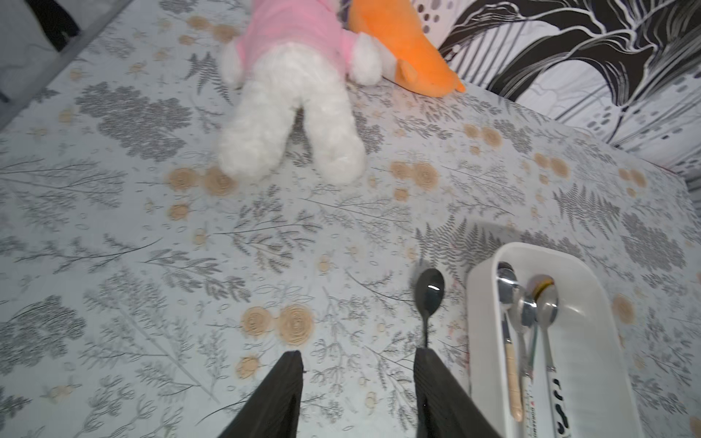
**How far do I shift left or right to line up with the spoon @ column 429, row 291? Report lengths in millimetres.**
88 to the right

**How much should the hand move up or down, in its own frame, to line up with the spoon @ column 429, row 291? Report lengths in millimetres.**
113 down

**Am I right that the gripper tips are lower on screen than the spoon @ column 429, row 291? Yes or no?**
yes

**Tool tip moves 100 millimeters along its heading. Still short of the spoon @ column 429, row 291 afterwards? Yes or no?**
yes

